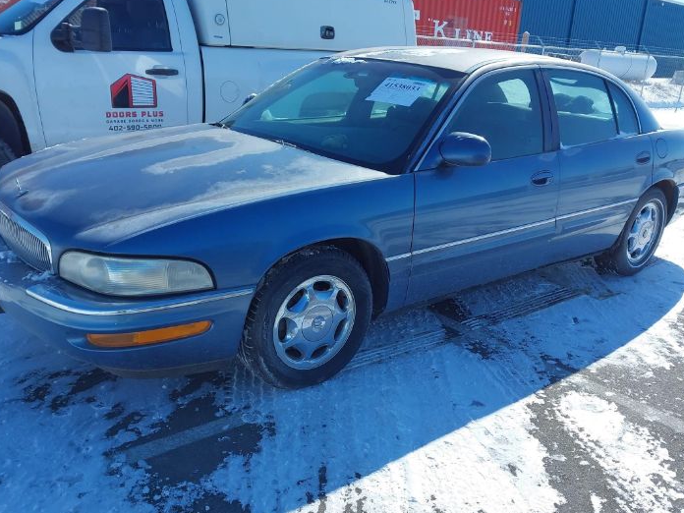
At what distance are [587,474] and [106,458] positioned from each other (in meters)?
1.99

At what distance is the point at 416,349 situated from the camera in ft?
11.5

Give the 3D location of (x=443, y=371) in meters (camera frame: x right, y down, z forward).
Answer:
(0.54, 0.61, 3.27)

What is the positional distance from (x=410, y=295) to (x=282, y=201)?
986 millimetres

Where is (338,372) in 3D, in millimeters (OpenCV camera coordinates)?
(-18, 599, 3157)

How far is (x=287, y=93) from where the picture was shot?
4.06 m

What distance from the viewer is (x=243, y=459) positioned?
249 cm

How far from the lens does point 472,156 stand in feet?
10.1

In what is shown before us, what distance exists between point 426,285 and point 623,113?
229 cm

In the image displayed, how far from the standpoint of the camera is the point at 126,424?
2658 mm

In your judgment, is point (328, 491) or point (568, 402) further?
point (568, 402)

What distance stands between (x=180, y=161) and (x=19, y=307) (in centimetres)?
102

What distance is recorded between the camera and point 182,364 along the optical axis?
2551 mm

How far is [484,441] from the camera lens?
2739mm

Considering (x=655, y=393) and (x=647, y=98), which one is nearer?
(x=655, y=393)

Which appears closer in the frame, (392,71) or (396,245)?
(396,245)

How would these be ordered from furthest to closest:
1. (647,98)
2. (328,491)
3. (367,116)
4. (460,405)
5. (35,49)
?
(647,98) → (35,49) → (367,116) → (460,405) → (328,491)

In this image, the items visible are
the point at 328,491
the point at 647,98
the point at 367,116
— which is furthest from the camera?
the point at 647,98

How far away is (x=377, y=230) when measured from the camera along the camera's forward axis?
116 inches

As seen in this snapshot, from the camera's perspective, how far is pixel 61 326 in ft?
7.85

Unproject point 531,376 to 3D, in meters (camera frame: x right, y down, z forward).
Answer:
(1.01, 0.65, 3.32)

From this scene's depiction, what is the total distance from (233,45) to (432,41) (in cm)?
1345

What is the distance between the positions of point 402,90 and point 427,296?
117cm
